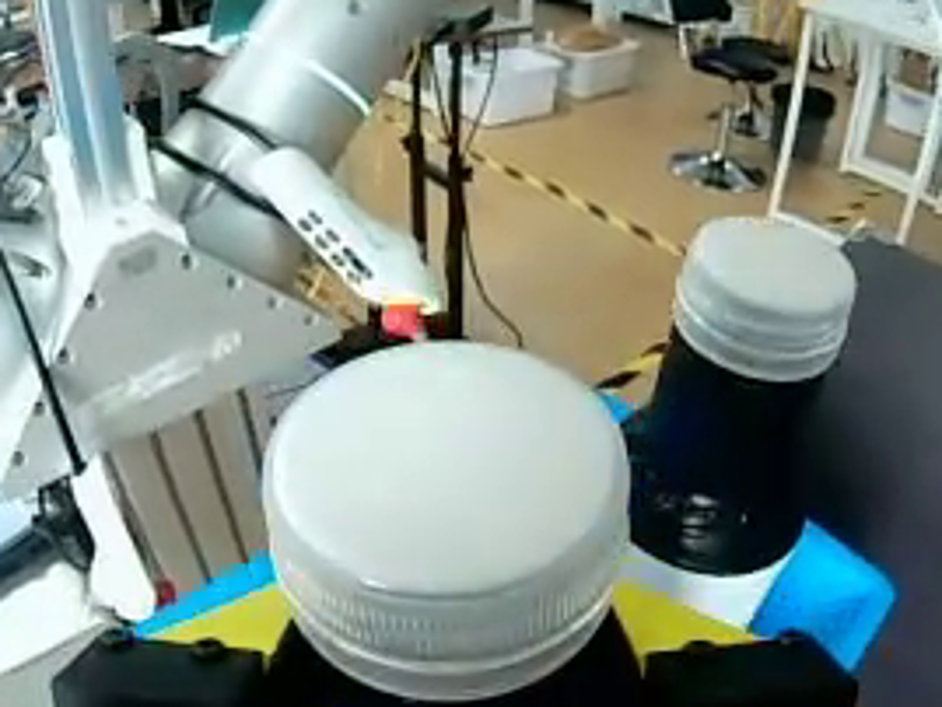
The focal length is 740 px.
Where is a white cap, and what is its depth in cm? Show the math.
Position in the image: (446, 481)
Edges: (267, 521), (625, 521)
Span in the image = 625 − 267 = 358 px
Actual span ≈ 3.8 cm
Depth = focal length × actual span ÷ span in the image = 740 × 3.8 ÷ 358 = 7.9 cm
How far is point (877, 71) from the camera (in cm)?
243.1
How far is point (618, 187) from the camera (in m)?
2.37
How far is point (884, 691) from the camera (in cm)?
26.2
